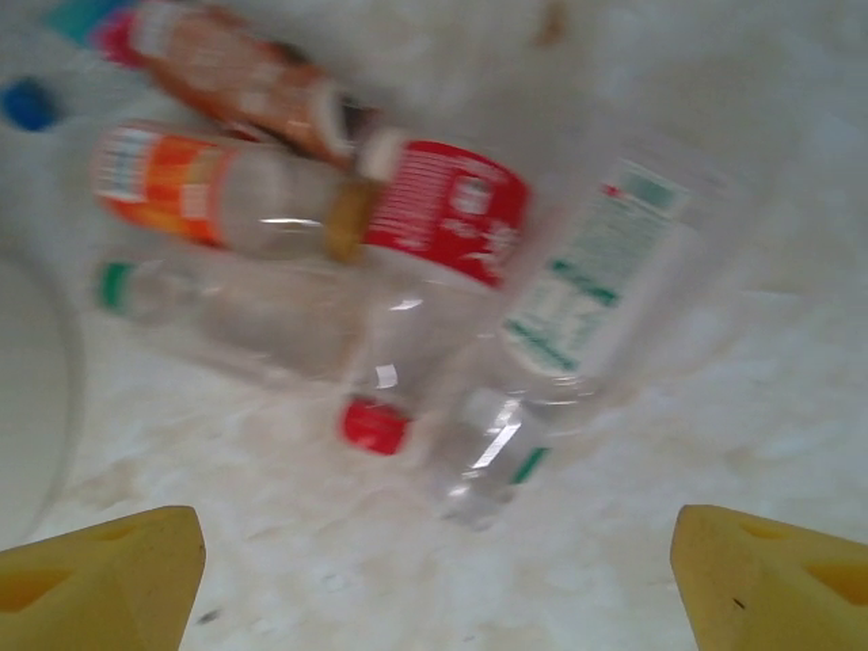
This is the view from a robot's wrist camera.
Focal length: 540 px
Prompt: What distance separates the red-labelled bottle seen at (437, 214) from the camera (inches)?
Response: Approx. 8.0 inches

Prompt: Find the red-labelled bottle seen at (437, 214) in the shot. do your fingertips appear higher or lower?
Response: Lower

